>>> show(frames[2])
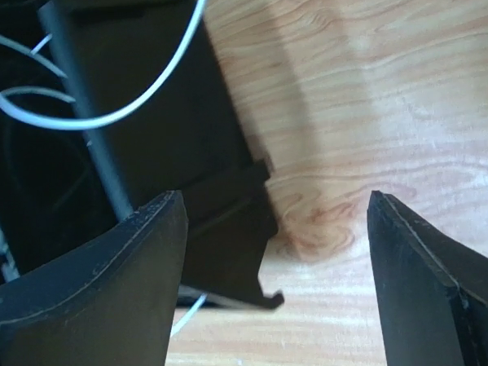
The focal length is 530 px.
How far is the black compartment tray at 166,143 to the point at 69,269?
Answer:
approximately 4.4 inches
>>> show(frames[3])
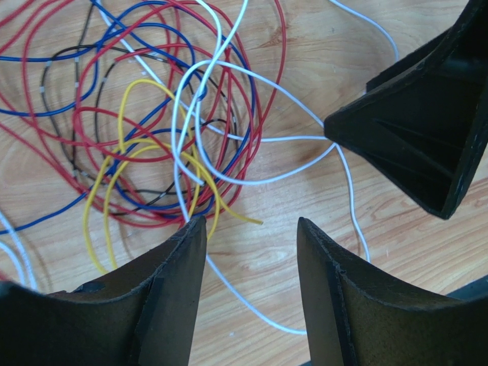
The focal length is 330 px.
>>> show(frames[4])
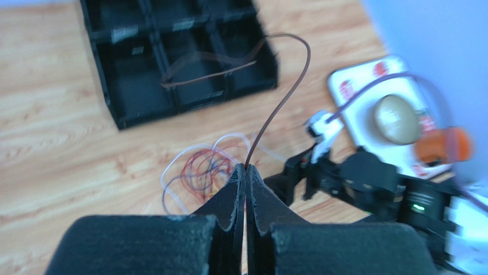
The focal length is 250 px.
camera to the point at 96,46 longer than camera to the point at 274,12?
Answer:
no
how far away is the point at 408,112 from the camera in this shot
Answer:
approximately 23.8 inches
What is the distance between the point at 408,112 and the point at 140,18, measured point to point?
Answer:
approximately 27.5 inches
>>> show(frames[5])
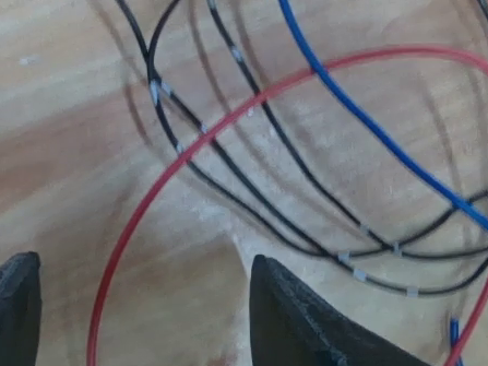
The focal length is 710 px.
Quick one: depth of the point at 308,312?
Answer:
approximately 4.4 inches
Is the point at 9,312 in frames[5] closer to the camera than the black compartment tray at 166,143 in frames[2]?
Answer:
yes
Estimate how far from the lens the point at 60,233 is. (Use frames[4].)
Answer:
approximately 17.8 inches
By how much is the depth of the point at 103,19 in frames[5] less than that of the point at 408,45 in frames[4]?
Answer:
22.7 inches
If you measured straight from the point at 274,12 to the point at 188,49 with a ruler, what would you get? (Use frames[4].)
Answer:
approximately 10.8 inches
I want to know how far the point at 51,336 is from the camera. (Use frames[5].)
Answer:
approximately 6.0 inches
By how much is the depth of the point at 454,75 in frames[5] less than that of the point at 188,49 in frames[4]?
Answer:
16.7 inches
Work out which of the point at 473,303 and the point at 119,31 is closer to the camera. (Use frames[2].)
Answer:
the point at 473,303
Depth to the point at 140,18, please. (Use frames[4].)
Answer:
approximately 23.5 inches
